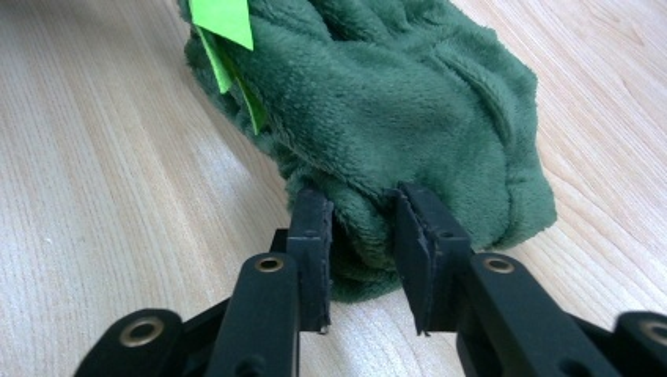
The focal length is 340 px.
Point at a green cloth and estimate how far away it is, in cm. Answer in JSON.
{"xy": [392, 88], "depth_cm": 10.7}
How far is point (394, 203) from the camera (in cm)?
9.6
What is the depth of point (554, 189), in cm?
18.2
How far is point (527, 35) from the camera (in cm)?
23.6
